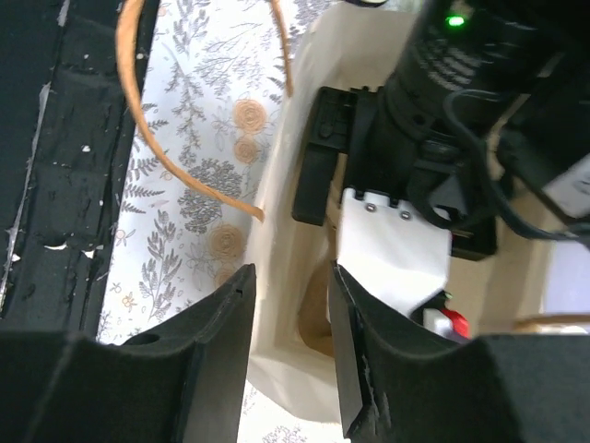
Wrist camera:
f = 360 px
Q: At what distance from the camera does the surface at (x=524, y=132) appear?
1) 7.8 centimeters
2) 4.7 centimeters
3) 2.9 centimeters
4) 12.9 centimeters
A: 4
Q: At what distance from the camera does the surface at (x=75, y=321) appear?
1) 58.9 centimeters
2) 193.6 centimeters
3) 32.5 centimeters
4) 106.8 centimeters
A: 3
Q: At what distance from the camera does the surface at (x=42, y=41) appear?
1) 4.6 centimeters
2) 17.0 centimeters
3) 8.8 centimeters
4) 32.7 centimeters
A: 4
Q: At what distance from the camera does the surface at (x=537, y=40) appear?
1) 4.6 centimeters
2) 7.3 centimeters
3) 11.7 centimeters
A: 3
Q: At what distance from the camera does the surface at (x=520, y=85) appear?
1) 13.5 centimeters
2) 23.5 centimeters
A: 1
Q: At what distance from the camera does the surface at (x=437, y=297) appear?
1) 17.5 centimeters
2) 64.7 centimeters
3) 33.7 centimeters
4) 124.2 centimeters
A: 1
